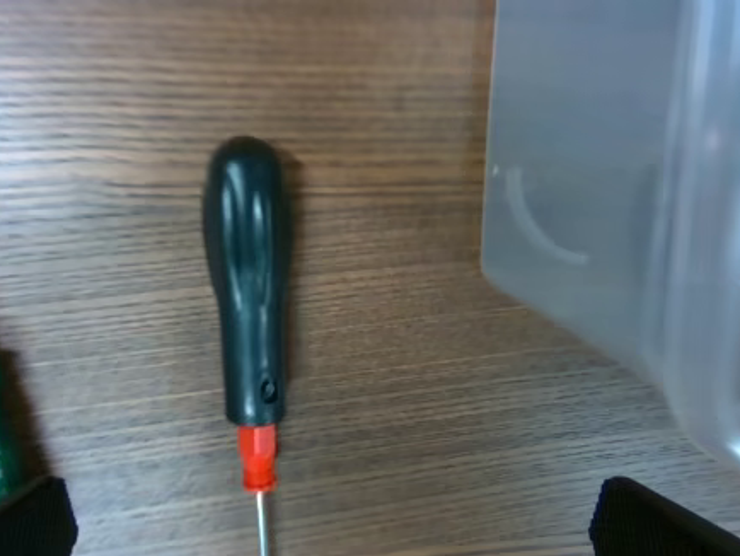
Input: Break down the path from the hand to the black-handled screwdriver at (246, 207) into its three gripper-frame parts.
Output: left: 2.2 cm, up: 3.3 cm, forward: 6.8 cm
